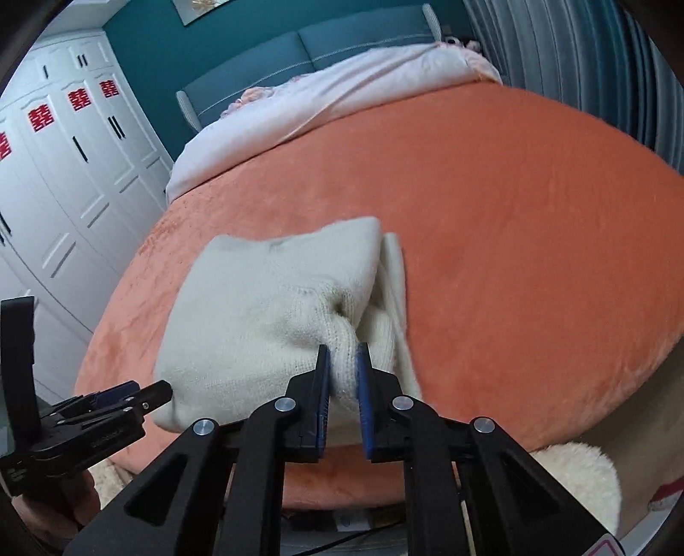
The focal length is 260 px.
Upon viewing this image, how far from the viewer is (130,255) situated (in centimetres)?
124.7

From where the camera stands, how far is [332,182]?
0.49 meters

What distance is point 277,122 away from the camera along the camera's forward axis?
869 mm

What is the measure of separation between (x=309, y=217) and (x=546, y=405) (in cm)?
40.6

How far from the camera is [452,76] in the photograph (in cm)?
85.2

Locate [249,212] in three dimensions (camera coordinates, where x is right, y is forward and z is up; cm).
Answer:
(-20.3, 53.3, 15.8)

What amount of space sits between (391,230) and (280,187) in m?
0.35

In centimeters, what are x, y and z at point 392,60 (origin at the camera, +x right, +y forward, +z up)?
(22.7, 87.2, 103.7)

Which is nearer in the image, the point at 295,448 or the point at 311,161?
the point at 295,448

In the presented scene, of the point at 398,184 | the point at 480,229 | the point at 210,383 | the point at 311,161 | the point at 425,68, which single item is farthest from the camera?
the point at 425,68

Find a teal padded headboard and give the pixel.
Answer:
[308, 46]

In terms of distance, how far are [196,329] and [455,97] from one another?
1073 millimetres

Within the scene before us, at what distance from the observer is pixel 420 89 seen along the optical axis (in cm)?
87.4

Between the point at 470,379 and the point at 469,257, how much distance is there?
0.14 meters

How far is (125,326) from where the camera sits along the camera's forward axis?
0.42 m

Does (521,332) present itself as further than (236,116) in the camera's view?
No

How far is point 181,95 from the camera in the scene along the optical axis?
4.186ft

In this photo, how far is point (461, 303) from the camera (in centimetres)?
23.2
